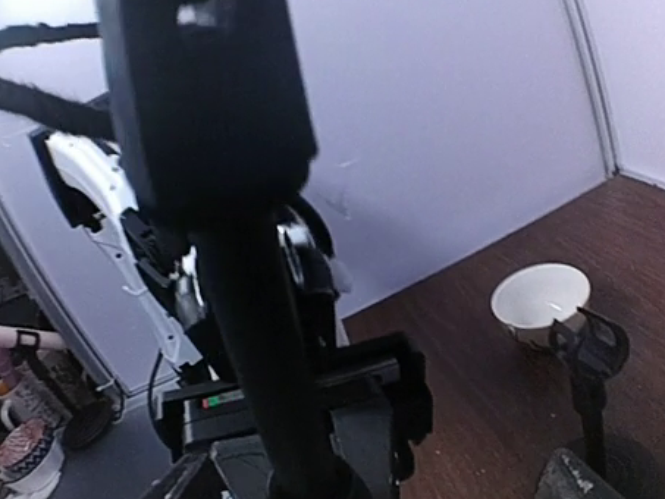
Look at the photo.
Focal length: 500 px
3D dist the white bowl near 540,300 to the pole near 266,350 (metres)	0.574
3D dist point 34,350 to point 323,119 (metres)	0.604
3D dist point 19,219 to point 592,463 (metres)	0.822
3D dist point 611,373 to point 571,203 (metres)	0.618
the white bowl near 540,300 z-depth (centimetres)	57.3
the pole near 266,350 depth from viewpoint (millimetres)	65
